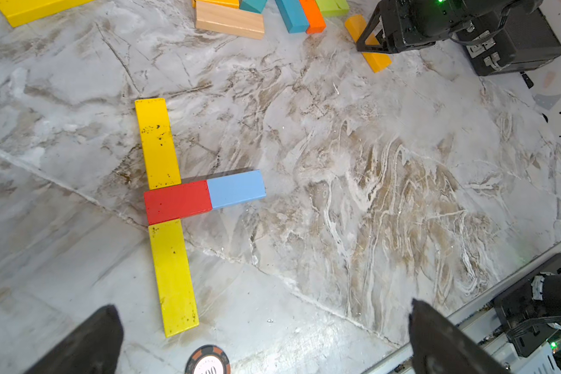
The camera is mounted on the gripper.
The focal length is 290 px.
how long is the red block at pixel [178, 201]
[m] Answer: Best guess, 0.059 metres.
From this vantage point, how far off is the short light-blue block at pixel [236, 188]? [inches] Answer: Its depth is about 11.8 inches.
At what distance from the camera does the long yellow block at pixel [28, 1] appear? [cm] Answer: 28.9 centimetres or so.
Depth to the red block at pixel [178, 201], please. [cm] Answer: Its depth is about 27.7 centimetres.
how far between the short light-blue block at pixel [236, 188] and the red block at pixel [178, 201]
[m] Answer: Roughly 0.058 metres.
